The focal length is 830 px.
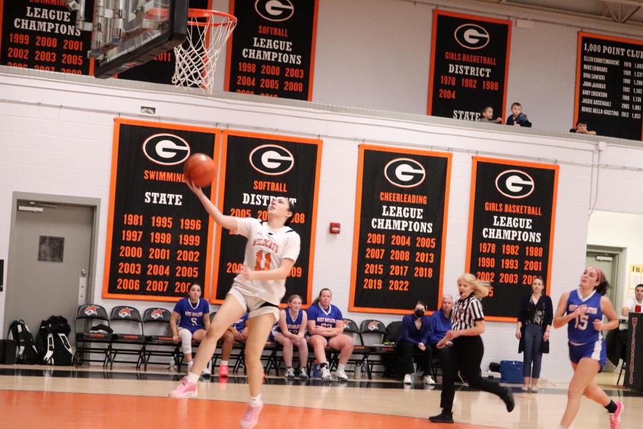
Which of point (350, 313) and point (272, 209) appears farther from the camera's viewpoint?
point (350, 313)

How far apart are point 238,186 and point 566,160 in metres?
5.48

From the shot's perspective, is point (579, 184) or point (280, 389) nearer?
point (280, 389)

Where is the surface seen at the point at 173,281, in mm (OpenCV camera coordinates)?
(-2144, 968, 11961)

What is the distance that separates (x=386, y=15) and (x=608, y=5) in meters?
4.69

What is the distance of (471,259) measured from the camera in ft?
43.4

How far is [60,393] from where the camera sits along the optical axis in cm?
824

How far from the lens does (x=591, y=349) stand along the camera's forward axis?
286 inches

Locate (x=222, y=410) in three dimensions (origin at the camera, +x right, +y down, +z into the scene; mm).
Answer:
(-931, 1836, 7746)

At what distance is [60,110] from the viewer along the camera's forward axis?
11555mm

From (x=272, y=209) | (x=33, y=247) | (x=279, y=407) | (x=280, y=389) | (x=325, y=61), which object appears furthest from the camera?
(x=325, y=61)

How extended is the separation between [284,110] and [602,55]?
7833mm

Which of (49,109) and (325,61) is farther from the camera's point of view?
(325,61)

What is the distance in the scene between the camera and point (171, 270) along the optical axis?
12.0 meters

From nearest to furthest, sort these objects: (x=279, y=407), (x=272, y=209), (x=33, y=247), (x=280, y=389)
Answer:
(x=272, y=209), (x=279, y=407), (x=280, y=389), (x=33, y=247)

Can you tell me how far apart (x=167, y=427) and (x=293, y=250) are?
5.73 feet

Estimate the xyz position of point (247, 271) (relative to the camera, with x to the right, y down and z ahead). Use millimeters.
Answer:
(-544, 418, 6082)

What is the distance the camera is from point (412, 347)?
39.4ft

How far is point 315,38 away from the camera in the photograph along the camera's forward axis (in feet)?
50.4

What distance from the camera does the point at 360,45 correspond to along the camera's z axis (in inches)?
620

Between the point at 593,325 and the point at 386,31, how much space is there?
9.82 m

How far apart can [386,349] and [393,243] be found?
169cm

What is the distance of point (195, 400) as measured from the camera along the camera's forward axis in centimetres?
838
